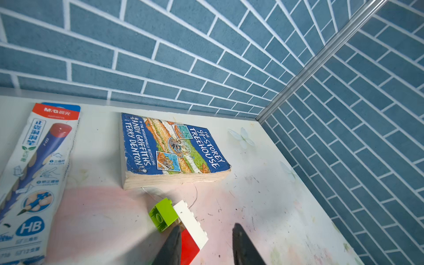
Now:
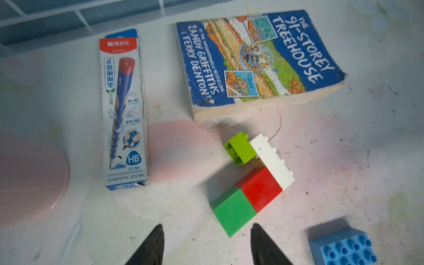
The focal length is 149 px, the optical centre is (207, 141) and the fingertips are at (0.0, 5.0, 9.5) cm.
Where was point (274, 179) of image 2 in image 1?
[193, 240]
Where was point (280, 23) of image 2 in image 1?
[194, 131]
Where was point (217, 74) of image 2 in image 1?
[151, 152]
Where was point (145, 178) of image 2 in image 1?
[41, 253]
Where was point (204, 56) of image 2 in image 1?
[141, 138]
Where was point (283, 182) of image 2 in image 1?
[200, 242]
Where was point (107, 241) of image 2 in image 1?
out of view
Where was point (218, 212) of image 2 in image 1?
out of view
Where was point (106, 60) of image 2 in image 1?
[35, 120]
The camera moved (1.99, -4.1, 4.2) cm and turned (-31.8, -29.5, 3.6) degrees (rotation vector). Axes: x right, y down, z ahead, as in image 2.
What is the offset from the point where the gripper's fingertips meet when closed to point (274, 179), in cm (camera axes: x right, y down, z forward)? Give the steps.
In image 1: (193, 240)
Lens distortion: small, but non-square pixels can throw off triangulation
Depth by eye: about 17.4 cm
Right of the camera: about 7.9 cm
Down from the camera: about 4.1 cm
Offset = (right, down, depth) - fingertips = (7.9, 4.1, 17.4) - (0.0, 5.0, 9.5) = (7.9, -0.9, 7.9) cm
Between the fingers? no
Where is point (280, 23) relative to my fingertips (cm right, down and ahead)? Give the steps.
In image 1: (194, 131)
Lens distortion: small
Corrected for the turn = (194, 131) rotated by (31.8, 29.5, -3.6) degrees = (280, 23)
Disparity in x = 280 - 280 = 0 px, too small to triangulate
Depth by eye: about 21.6 cm
Right of the camera: about 10.6 cm
Down from the camera: about -16.1 cm
Offset = (right, down, depth) - fingertips = (10.6, -16.1, 21.6) - (0.0, 5.0, 9.5) = (10.6, -21.1, 12.1) cm
Between the fingers? no
